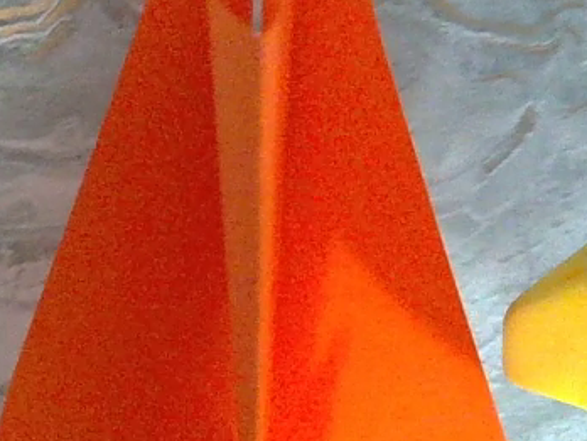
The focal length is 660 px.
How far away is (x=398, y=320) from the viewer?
10.3 cm

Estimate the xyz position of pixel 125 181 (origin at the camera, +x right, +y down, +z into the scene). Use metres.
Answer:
(-0.026, -0.006, 0.103)

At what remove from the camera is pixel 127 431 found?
9.9 cm

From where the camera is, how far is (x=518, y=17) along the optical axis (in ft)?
0.584

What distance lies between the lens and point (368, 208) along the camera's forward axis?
104 millimetres

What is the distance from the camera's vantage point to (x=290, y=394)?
10.1 cm

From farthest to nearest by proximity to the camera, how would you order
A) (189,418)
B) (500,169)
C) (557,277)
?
(500,169) > (557,277) > (189,418)

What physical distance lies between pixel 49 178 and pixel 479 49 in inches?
4.33

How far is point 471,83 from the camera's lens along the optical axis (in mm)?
171

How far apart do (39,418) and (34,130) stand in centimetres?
4.9

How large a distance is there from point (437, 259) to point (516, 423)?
111 mm

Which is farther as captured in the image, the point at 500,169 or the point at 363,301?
the point at 500,169

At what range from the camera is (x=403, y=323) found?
0.103 metres

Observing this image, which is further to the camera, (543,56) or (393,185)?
(543,56)

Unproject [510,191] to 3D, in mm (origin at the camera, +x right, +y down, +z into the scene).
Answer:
(57, -7, 182)

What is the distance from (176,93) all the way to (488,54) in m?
0.097

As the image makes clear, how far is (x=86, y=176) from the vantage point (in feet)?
0.336
